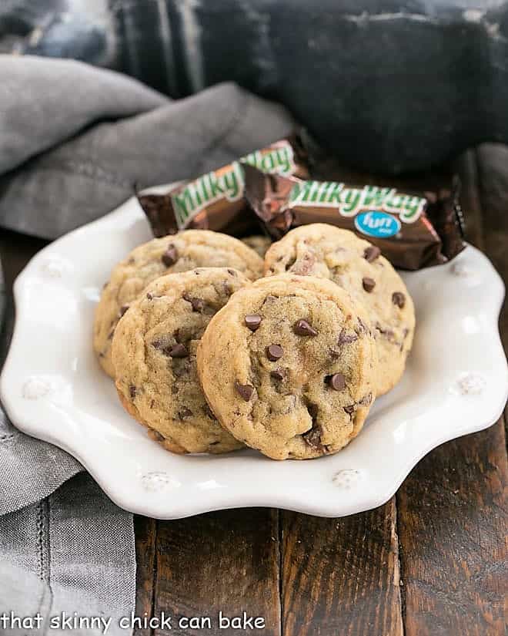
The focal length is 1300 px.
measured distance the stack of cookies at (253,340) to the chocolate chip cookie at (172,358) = 1.4 inches
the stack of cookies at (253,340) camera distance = 18.6 inches
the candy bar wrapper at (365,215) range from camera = 21.6 inches
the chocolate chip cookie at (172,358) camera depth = 19.2 inches
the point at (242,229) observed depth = 22.5 inches
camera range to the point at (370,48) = 24.0 inches
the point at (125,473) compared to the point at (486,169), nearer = The point at (125,473)
